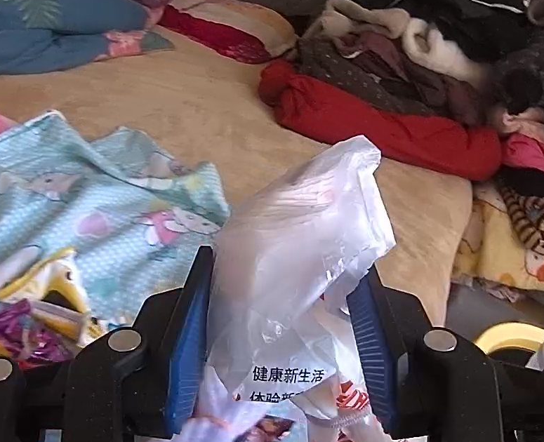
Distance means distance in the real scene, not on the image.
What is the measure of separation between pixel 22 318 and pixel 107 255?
0.394 feet

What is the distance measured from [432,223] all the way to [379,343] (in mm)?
616

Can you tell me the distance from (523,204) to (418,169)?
0.258 m

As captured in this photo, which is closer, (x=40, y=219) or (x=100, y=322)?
(x=100, y=322)

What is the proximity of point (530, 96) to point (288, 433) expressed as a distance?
81.7 cm

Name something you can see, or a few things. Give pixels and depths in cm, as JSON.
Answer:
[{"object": "crumpled white plastic bag", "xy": [299, 264], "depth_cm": 10.5}, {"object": "shiny purple wrapper", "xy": [15, 332], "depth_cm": 26.3}]

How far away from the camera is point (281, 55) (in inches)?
48.93

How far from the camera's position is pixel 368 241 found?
0.350ft

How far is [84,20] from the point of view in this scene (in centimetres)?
78.3

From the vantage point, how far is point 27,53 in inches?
26.68

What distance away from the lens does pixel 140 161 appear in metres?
0.563

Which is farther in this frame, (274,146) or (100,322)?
(274,146)

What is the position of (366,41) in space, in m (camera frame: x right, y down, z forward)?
(0.205, -0.384, 0.859)

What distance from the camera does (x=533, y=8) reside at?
2.627 feet

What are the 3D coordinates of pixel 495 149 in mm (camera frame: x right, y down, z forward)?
(492, -145, 850)

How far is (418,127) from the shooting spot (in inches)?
33.04

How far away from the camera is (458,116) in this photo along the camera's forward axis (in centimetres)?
89.5

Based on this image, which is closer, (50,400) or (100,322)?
(50,400)
